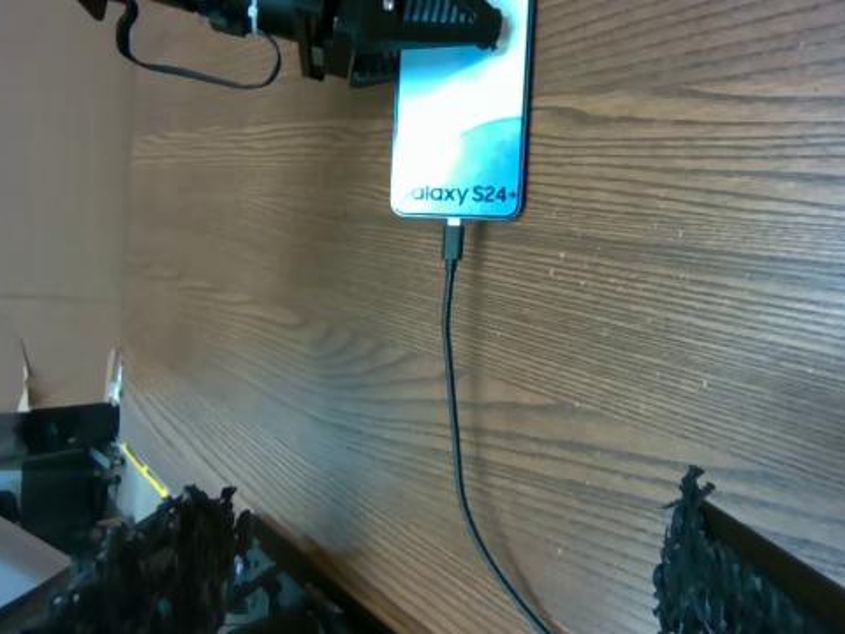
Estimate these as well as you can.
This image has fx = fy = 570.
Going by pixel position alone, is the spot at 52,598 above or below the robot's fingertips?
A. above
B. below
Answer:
B.
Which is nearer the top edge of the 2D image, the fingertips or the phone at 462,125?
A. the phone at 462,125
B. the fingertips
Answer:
A.
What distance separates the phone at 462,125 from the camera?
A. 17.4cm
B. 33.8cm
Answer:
B.
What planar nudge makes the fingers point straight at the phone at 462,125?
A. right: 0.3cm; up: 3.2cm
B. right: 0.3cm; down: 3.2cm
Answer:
A.
